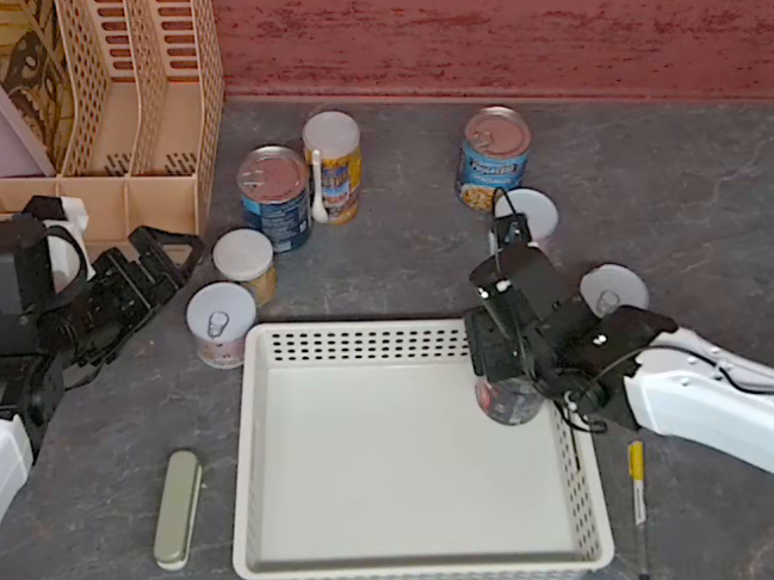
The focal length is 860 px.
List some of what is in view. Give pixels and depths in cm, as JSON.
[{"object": "yellow capped pen", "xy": [638, 450], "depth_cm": 89.9}, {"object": "beige oblong case", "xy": [184, 473], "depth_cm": 85.7}, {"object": "yellow black patterned magazine", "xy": [19, 24], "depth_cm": 100.4}]
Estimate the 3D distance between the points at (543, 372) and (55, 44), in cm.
73.5
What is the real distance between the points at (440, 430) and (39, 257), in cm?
47.0
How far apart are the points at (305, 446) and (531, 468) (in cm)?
23.5
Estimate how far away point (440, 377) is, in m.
0.954
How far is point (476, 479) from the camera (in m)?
0.894
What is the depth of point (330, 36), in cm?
118.3
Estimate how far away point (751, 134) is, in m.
1.202
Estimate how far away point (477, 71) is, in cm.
123.3
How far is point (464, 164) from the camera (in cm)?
106.4
